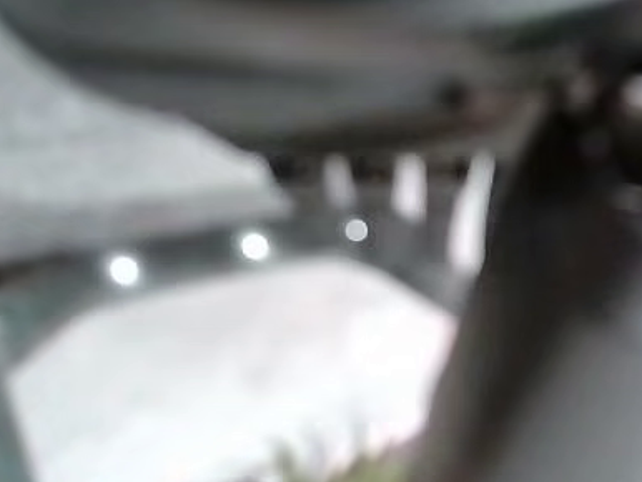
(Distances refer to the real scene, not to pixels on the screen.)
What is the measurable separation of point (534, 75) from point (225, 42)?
0.094ft

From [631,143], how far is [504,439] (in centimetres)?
3.5

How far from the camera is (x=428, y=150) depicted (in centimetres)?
6.7

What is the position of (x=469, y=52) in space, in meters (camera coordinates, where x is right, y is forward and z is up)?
(0.013, 0.046, 0.017)

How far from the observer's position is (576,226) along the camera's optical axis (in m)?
0.044

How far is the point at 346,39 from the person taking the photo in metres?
0.047

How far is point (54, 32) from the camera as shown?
0.053m

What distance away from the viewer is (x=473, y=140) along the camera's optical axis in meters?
0.063

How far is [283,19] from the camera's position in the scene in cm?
4.5

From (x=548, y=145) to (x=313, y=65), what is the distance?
0.079 ft

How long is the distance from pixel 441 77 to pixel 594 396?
0.114 feet

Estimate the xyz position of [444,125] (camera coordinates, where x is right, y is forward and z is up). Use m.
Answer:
(0.015, 0.060, 0.014)

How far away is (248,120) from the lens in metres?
0.065

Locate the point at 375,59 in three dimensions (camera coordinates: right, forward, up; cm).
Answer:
(0.5, 4.9, 1.7)

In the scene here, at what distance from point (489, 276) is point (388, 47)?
2.6 cm

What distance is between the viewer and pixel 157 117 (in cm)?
6.7

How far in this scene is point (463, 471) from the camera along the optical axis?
62 mm

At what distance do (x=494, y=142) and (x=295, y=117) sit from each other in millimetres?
24
